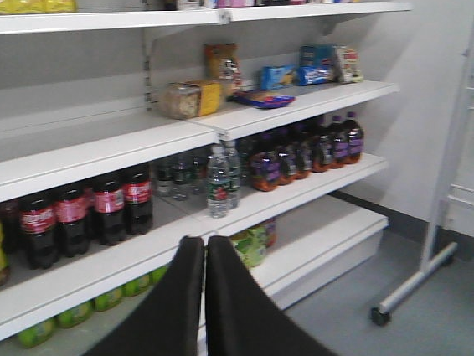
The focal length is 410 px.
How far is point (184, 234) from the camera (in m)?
1.19
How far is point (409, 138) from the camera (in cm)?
183.5
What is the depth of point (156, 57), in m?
1.32
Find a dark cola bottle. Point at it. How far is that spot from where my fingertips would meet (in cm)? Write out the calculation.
Where the fingertips would meet: at (204, 267), depth ≈ 12.0 cm
Dark cola bottle: at (137, 192), depth ≈ 111.1 cm
Ahead = object depth - fingertip depth = 111.1 - 12.0 = 99.1 cm
Right of the fingertips ≈ -17.8 cm
Down from the fingertips ≈ 4.5 cm
Total distance = √(ahead² + right² + down²) = √(99.1² + (-17.8)² + 4.5²) = 100.8 cm
